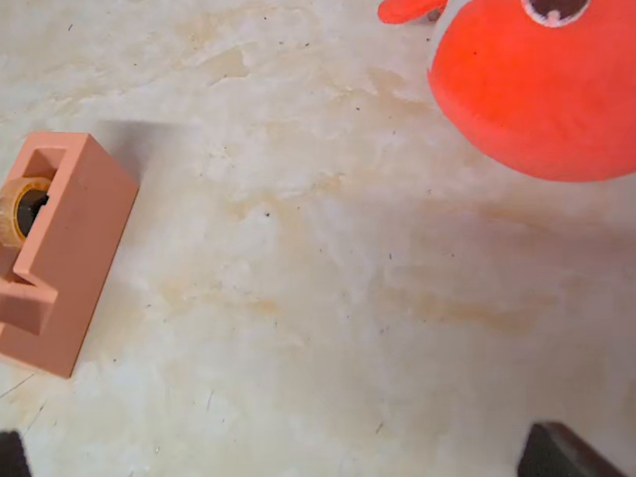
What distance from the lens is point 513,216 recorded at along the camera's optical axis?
0.269 m

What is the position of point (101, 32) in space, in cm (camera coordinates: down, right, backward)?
(-16.0, -18.1, -40.3)

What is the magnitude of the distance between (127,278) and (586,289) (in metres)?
0.236

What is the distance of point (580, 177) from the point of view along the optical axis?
0.233 meters

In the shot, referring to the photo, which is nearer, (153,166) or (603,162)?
(603,162)

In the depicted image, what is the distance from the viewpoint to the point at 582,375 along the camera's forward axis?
0.236 m

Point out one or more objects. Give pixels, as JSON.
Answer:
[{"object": "small clear roll", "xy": [22, 207]}]

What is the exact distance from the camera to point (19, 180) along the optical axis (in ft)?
0.876

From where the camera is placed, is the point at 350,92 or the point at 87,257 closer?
the point at 87,257

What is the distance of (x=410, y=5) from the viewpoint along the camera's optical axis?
0.276 meters

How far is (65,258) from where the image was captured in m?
0.268

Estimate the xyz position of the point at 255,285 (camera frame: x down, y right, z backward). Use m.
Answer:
(0.022, -0.035, -0.282)

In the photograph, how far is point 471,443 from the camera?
0.234m

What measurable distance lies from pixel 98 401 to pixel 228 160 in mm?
146

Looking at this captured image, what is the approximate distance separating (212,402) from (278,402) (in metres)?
0.034

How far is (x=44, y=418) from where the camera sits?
0.275 meters

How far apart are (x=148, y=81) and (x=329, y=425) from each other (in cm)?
25.6

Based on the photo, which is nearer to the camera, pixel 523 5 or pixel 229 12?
pixel 523 5
